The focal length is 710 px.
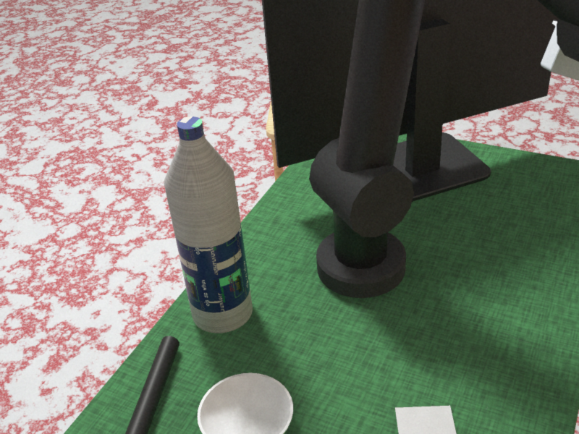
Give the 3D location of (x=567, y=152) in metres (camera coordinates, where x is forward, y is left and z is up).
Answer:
(2.711, -1.068, 0.246)

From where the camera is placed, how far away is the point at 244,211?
8.369 ft

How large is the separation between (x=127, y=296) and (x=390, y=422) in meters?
1.518

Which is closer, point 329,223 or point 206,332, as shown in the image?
point 206,332

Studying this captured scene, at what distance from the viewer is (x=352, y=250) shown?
1.006 m

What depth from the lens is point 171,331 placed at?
997 millimetres

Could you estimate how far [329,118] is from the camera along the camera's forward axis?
1144mm

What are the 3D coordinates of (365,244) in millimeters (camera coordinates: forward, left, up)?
(996, -108, -39)

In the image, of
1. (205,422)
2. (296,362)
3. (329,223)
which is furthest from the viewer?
(329,223)

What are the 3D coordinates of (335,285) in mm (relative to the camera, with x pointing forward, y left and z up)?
(1024, -67, -99)

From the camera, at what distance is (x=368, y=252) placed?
3.299ft

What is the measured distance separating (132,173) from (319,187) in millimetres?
1942

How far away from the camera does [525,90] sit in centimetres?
126.7

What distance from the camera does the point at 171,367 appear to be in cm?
94.5

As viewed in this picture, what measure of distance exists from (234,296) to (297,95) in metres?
0.339

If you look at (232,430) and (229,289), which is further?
(229,289)

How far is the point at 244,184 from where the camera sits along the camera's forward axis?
2692mm

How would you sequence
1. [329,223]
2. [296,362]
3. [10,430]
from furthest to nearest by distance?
[10,430] → [329,223] → [296,362]

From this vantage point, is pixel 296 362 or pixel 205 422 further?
pixel 296 362

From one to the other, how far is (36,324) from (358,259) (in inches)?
57.68

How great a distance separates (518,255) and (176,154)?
0.550 m

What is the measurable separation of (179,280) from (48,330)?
0.423m

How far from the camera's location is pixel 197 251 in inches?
35.44
